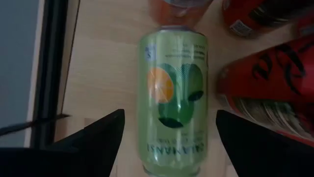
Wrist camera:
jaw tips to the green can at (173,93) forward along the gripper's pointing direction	1.5 cm
